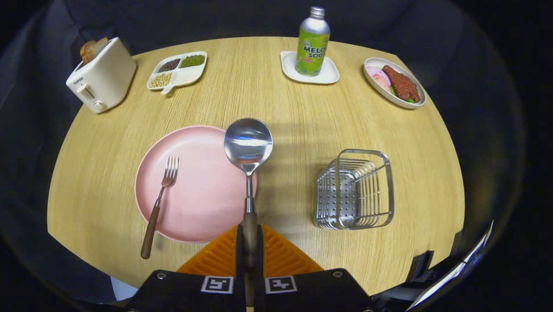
1. Where along the depth axis is the fork at (153, 221), counting from the camera?
21.1 cm.
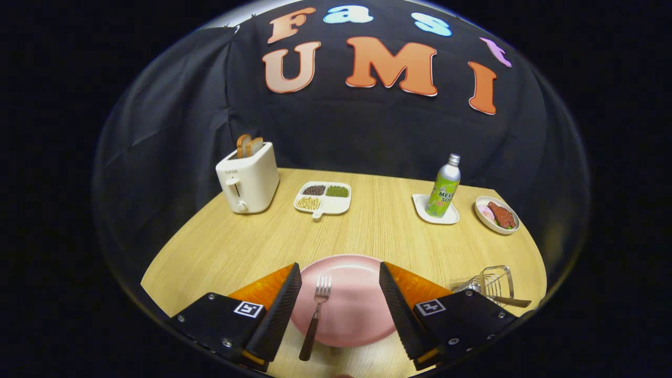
2. Where along the depth axis is point (473, 136), counting from the camera?
53.3 cm.
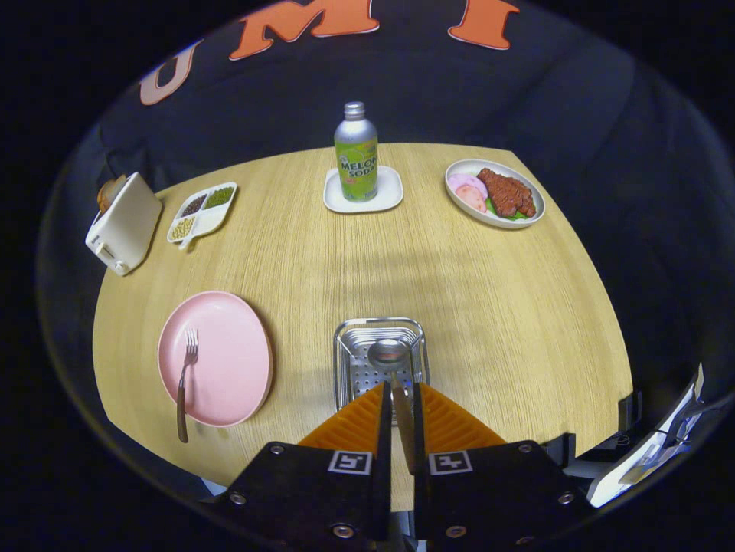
3. Where along the depth axis is the white coaster at (390, 196), counting from the camera?
41.1 cm.
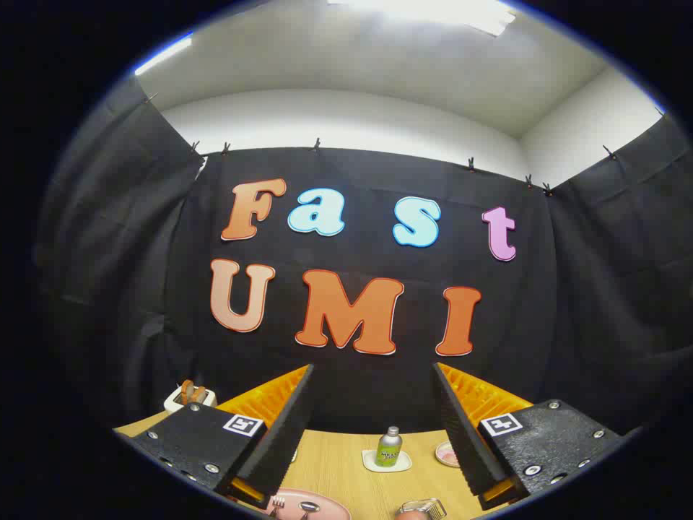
4. Where along the depth axis is point (274, 152), counting from the camera?
105.2 cm.
